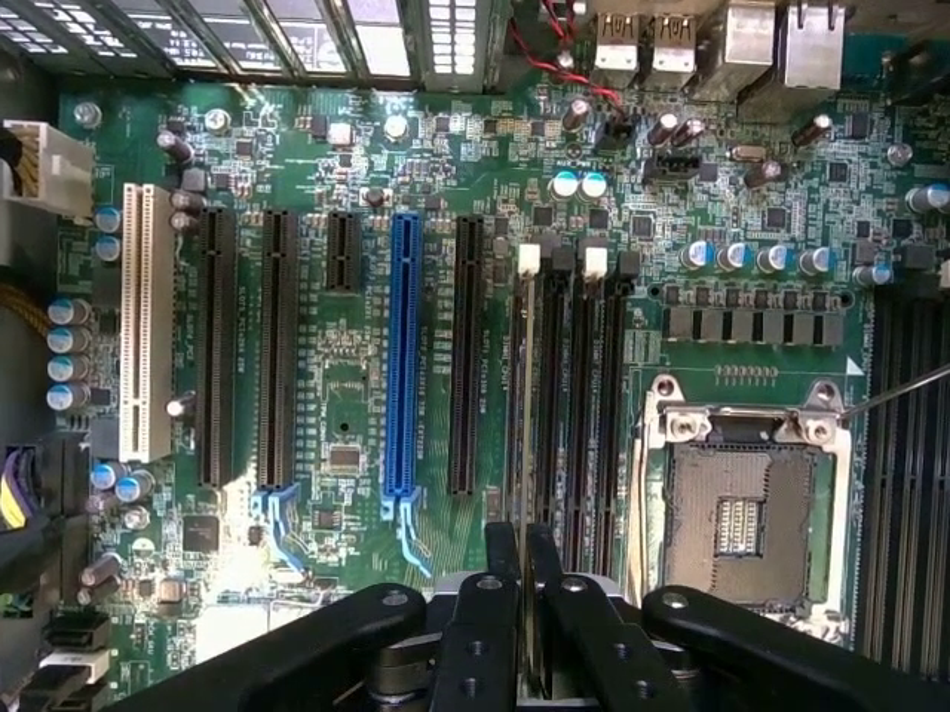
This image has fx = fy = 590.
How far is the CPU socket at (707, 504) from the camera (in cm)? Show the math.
True size ≈ 7.8 cm
Endpoints: (629, 502), (849, 509)
Size in the image = √((849 - 629)² + (509 - 502)²) = 220 px
Distance from the camera = focal length · true size / size in the image = 590 · 7.8 / 220 = 20.9 cm
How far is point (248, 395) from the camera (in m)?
0.194
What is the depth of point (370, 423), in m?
0.196
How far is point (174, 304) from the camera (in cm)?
19.2
